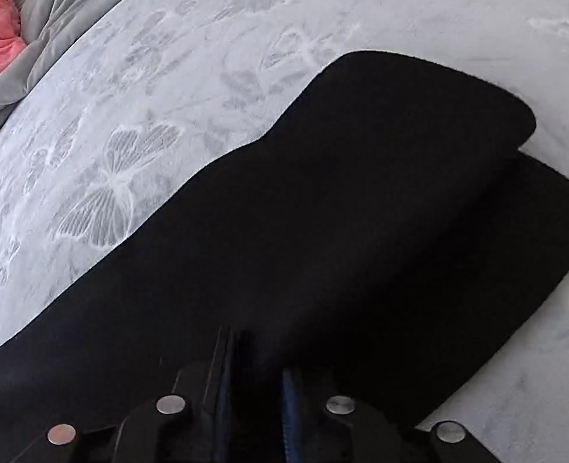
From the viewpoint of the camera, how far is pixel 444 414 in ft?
0.32

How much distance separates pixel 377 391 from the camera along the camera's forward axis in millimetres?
107

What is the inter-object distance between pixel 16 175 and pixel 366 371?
0.54 m

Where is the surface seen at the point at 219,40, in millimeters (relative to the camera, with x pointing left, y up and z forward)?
(56, 174, 293)

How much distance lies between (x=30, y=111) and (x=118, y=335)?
0.74 metres

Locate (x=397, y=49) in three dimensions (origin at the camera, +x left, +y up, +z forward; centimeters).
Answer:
(-6.8, 10.5, 18.4)

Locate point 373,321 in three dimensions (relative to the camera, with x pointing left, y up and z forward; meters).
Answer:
(-0.031, -0.030, 0.117)

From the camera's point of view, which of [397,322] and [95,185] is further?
[95,185]

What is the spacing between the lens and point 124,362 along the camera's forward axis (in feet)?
0.50

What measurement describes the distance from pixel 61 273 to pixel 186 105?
0.517 ft

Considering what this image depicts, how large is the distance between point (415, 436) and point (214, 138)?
0.20 m

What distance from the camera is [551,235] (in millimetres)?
101

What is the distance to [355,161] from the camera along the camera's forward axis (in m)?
0.15

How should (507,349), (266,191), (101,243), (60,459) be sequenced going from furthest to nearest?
(101,243), (266,191), (507,349), (60,459)

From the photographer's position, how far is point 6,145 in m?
0.63

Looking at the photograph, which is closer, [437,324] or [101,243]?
[437,324]

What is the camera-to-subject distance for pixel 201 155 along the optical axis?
215mm

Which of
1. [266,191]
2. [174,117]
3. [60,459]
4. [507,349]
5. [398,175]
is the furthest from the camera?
[174,117]

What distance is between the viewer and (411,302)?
0.12 metres

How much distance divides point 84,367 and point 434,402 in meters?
0.16

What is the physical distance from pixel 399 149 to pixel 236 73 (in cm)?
16.0

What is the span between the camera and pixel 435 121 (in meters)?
0.14

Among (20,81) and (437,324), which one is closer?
(437,324)
